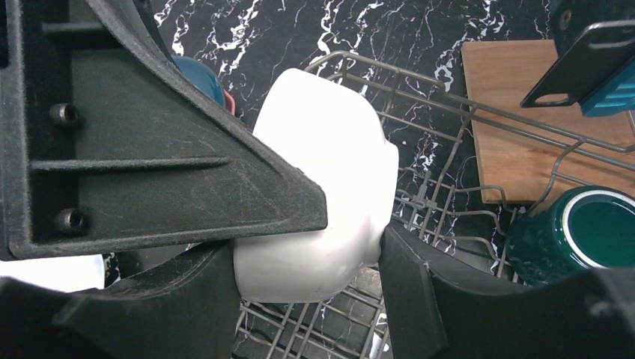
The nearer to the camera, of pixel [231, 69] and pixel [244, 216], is pixel [244, 216].
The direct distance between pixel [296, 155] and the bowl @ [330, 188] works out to 1.6 cm.
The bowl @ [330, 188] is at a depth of 11.0 cm.
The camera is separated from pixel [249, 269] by 11.3 cm.
